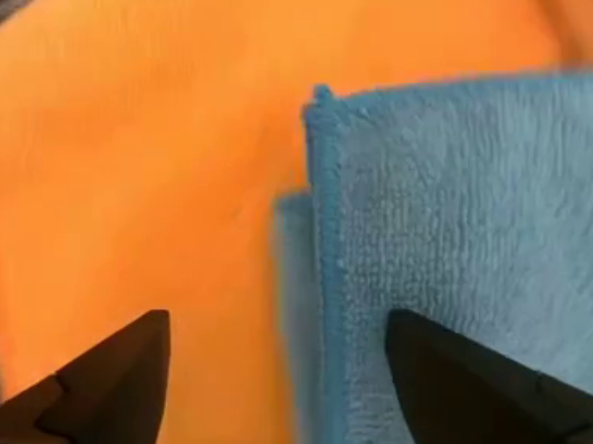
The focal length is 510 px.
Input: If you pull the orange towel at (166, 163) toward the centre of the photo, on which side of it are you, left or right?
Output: right
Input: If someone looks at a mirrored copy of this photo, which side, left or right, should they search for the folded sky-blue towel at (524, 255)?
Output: left
